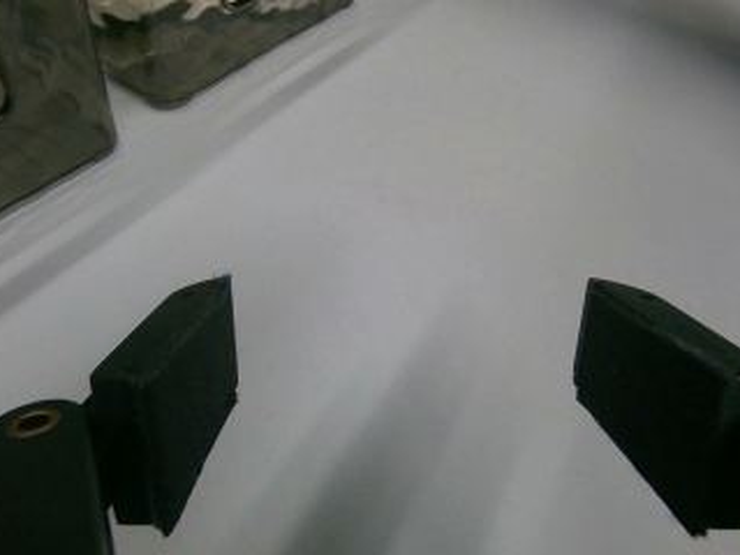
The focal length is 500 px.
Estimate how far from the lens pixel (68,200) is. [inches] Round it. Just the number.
7
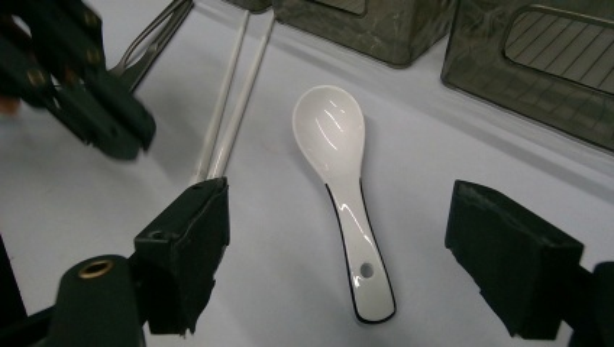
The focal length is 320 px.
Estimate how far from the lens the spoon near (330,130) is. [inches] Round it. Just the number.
8
